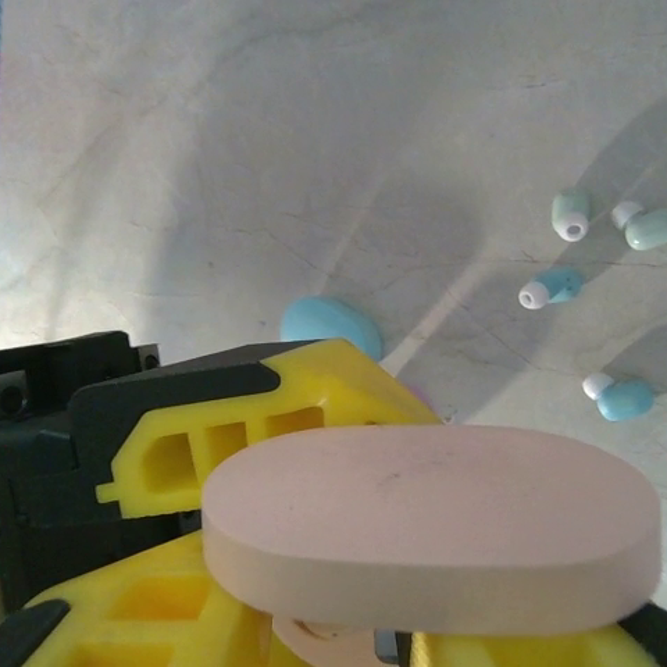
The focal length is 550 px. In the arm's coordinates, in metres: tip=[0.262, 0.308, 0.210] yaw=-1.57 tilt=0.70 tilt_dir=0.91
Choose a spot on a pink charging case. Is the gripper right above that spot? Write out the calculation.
Pink charging case: pixel (430, 525)
Going straight down, the gripper lands at: (563, 390)
Gap right in the picture ~ 0.025 m (measured parallel to the ground, though from here the point appears left of the landing spot)
Gap up in the picture ~ 0.014 m (measured parallel to the ground, though from here the point appears below the landing spot)
Picture right, in the arm's axes = (cos(yaw), sin(yaw)) = (cos(-1.57), sin(-1.57)) = (0.001, -1.000)
Picture up, in the arm's axes = (-sin(yaw), cos(yaw)) = (1.000, 0.001)
Move = gap right * picture right + gap up * picture up = 0.025 * (0.001, -1.000) + 0.014 * (1.000, 0.001) = (0.014, -0.025) m
New position = tip + move = (0.262, 0.308) + (0.014, -0.025) = (0.276, 0.283) m
Length of the move = sqrt(0.014**2 + (-0.025)**2) = 0.029 m
Lined up (within 0.02 m)? 0.029 >= 0.02, so no
